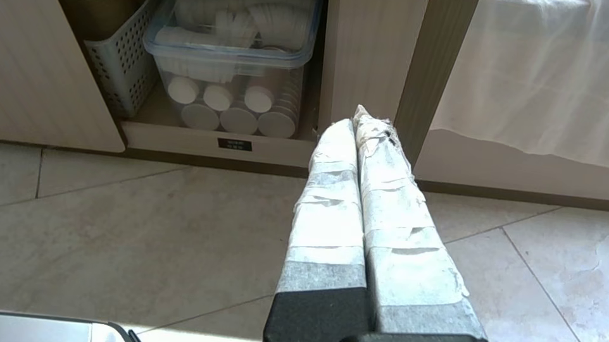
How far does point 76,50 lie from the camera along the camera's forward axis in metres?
0.667

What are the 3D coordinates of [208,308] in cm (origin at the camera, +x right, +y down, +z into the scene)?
(-16.8, 24.1, 73.4)

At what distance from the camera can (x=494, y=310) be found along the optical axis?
747 mm

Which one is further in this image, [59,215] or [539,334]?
[59,215]

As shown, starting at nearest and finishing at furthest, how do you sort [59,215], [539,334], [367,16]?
[367,16]
[539,334]
[59,215]

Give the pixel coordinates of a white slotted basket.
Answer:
(120,62)

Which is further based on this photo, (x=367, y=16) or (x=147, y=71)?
(x=147, y=71)

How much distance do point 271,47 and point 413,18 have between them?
1.081 feet

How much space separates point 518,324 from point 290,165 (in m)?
0.534

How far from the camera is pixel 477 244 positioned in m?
0.826

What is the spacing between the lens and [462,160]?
31.27 inches

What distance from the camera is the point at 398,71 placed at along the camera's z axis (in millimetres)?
632

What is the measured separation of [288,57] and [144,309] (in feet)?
1.650

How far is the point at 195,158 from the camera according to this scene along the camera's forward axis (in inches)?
36.24

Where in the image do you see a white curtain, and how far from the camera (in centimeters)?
(580, 68), 59.1 centimeters

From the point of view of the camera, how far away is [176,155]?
0.921 meters

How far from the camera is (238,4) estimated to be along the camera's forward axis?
812mm

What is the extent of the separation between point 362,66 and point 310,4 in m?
0.273

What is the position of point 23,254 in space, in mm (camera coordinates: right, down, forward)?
(-524, 155, 786)
